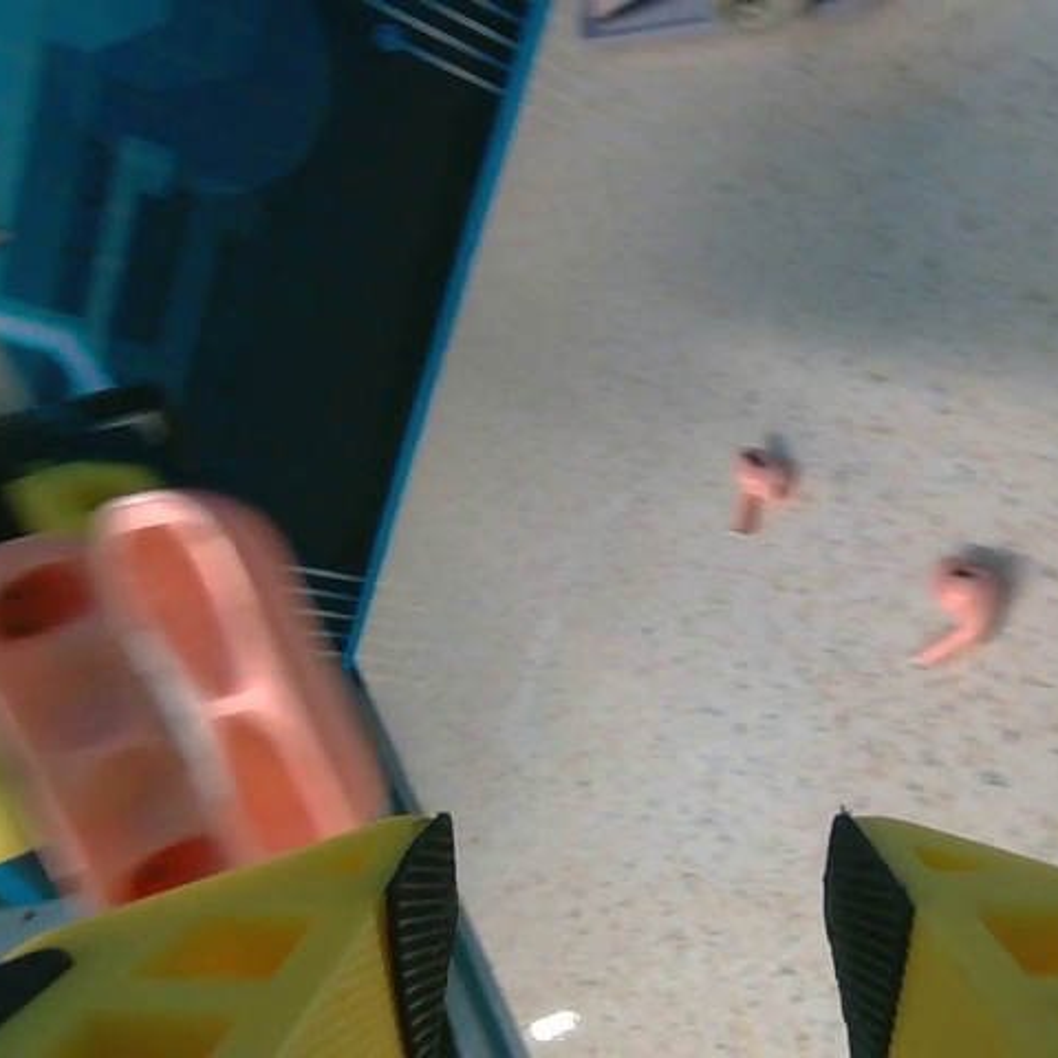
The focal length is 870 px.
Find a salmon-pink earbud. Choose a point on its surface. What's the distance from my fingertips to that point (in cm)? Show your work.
Where the fingertips would meet: pixel (639, 858), depth ≈ 9.3 cm
Salmon-pink earbud: pixel (968, 589), depth ≈ 22.0 cm
Forward = object depth - fingertip depth = 22.0 - 9.3 = 12.7 cm
Right of the fingertips ≈ 8.6 cm
Down from the fingertips ≈ -2.1 cm
Total distance = sqrt(forward^2 + right^2 + down^2) = sqrt(12.7^2 + 8.6^2 + (-2.1)^2) = 15.5 cm
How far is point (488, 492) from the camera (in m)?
0.542
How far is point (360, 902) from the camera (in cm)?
7.0
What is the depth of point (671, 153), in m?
0.427
